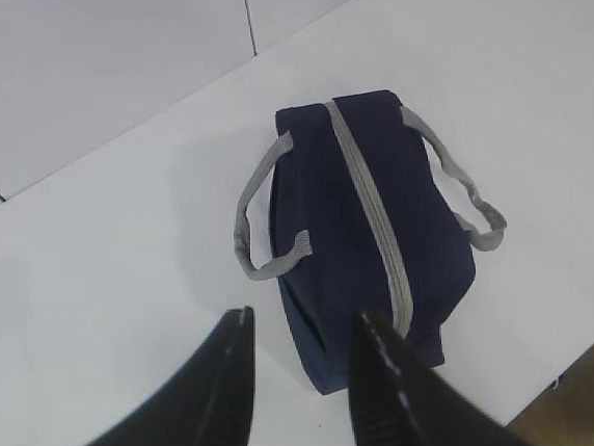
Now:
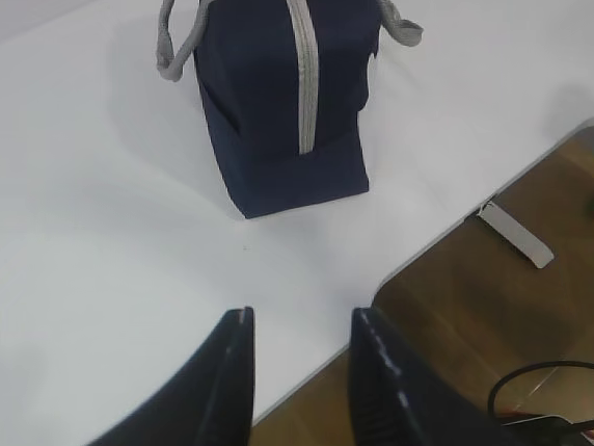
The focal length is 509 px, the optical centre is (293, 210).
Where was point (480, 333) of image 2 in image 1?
hidden
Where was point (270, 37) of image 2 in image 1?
[366, 297]
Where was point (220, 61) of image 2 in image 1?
[313, 309]
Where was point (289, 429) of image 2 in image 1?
out of view
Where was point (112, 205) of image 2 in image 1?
hidden
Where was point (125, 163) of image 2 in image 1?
[196, 319]
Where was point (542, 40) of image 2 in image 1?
out of view
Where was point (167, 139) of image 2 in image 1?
[236, 291]
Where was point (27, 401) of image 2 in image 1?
out of view
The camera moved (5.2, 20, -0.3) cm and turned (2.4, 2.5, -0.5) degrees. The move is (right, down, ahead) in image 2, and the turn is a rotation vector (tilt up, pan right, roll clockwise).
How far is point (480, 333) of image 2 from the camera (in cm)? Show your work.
Same point in image 1: hidden, so can't triangulate
Depth by eye ≈ 120.6 cm
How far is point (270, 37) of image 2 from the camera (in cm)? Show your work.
Same point in image 1: (366, 297)
Lens distortion: small
With the camera's turn undone = (366, 297) rotated by (-2.4, -2.5, 0.5) degrees = (343, 319)
Shift in y = 319 - 37 = 282 px
Pixels from centre = 319 - 210 = 109 px
Depth = (focal length * move down - pixels from centre * move ahead) / shift = (509 * 20 - 109 * (-0.3)) / 282 = (10180 - (-32.7)) / 282 = 10212.7 / 282 = 36.2 cm
